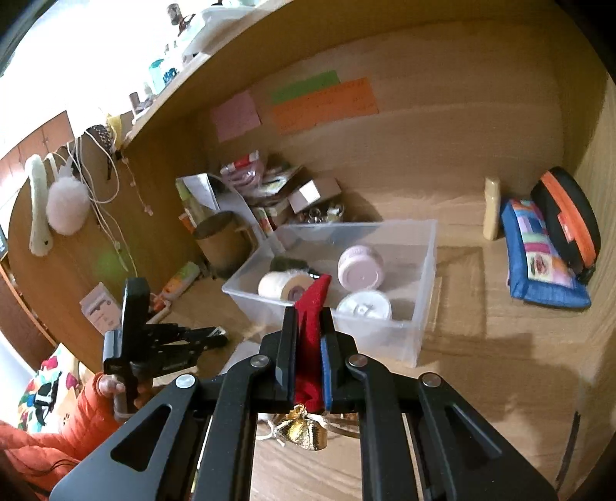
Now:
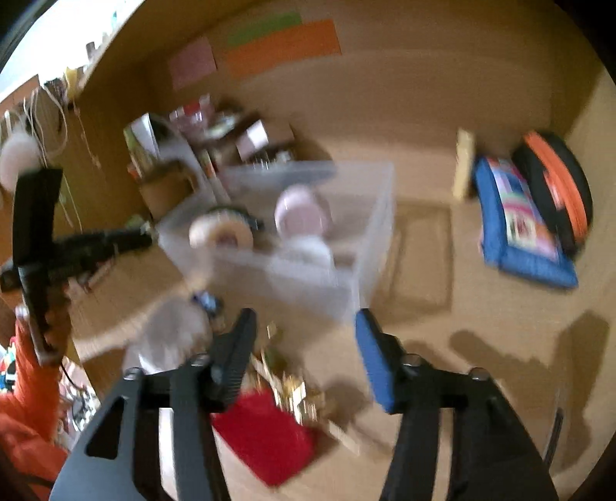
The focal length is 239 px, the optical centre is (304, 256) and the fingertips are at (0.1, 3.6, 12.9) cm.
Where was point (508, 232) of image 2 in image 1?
[529, 270]
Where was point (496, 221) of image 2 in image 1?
[519, 261]
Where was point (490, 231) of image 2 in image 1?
[515, 271]
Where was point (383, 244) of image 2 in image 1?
[430, 290]
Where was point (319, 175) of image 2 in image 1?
[370, 229]
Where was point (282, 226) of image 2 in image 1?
[344, 279]
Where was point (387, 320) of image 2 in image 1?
[435, 353]
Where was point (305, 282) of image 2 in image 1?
[368, 328]
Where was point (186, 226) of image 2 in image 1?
[255, 283]
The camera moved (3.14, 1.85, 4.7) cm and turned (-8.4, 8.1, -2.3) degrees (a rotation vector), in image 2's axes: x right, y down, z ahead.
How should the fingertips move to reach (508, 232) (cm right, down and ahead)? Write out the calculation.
In image 1: (529, 270)
Lens distortion: too large to triangulate
Estimated depth ≈ 15.4 cm
Right of the camera ≈ 18.3 cm
Down from the camera ≈ -2.1 cm
Offset = (right, down, depth) − fingertips = (18.3, -2.1, 15.4) − (0.1, 3.6, 12.9) = (18.2, -5.7, 2.5) cm
Between the fingers? no
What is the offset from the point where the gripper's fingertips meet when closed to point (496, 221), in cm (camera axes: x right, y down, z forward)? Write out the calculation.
In image 1: (519, 261)
Lens distortion: too large to triangulate
Estimated depth ≈ 16.7 cm
Right of the camera ≈ 17.9 cm
Down from the camera ≈ -3.3 cm
Offset = (right, down, depth) − fingertips = (17.9, -3.3, 16.7) − (0.1, 3.6, 12.9) = (17.8, -6.9, 3.8) cm
Between the fingers? no
